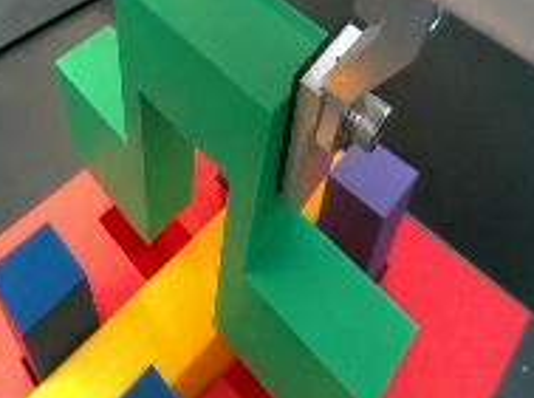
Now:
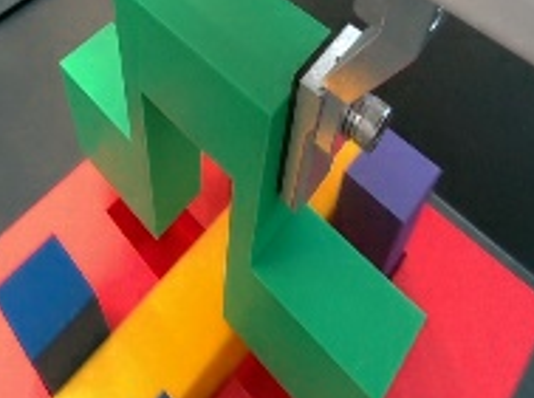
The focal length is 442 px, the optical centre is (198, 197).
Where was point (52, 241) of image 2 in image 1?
[47, 227]
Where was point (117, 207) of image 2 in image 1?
[110, 215]
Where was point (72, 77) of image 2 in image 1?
[68, 77]
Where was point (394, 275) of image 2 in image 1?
[383, 285]
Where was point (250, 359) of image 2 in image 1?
[238, 365]
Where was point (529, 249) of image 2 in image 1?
[510, 273]
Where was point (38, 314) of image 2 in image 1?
[30, 292]
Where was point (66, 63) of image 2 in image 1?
[62, 63]
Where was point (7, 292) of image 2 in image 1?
[0, 270]
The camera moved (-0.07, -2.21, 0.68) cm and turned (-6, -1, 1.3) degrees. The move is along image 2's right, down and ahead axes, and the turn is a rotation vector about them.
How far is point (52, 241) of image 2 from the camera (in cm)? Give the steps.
Same point in image 1: (47, 227)
Lens distortion: small, but non-square pixels can throw off triangulation
Depth ≈ 18.0 cm
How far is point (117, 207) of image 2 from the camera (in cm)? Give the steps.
Same point in image 1: (110, 215)
Lens distortion: small
With the camera's turn undone = (110, 215) rotated by (6, 1, -1.3) degrees = (118, 171)
Shift in y = 171 − 207 = -36 px
Pixels from centre = 171 − 197 = -26 px
Depth = (focal length × move down − pixels from centre × move ahead) ÷ shift = (442 × (-2.21) − (-26) × 0.68) ÷ (-36) = (-976.82 − (-17.68)) ÷ (-36) = -959.14 ÷ (-36) = 26.6 cm
